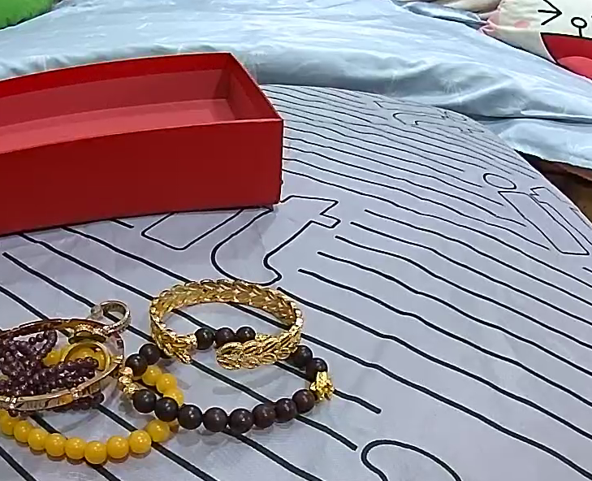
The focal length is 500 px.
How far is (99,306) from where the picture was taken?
200mm

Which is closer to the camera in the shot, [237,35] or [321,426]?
[321,426]

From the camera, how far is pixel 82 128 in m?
0.41

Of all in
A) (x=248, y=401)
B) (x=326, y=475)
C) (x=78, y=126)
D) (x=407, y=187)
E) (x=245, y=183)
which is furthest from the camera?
(x=78, y=126)

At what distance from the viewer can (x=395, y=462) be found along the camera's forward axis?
0.15 m

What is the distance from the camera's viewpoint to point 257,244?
25.3 centimetres

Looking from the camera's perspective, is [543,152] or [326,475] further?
[543,152]

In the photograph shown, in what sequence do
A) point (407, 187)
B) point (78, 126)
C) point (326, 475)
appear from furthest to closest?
point (78, 126) → point (407, 187) → point (326, 475)

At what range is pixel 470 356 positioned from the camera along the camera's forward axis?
19.5 centimetres

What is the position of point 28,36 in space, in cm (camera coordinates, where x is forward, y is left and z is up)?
(77.1, 45.3, 40.1)

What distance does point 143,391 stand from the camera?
15.1cm

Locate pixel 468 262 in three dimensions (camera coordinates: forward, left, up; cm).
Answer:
(25.5, -9.1, -0.8)

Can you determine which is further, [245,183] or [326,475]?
[245,183]

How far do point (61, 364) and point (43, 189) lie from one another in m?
0.12

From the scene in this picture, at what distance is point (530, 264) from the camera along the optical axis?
0.26m

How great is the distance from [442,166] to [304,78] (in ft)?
0.97

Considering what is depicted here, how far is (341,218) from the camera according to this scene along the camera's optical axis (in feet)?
0.92

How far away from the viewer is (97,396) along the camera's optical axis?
0.16 m

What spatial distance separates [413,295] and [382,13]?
103.9 cm

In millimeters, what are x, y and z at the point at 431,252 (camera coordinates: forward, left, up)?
(259, -71, -4)

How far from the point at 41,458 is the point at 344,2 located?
120.0cm

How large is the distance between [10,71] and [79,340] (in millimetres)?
540

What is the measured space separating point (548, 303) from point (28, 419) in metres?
0.24
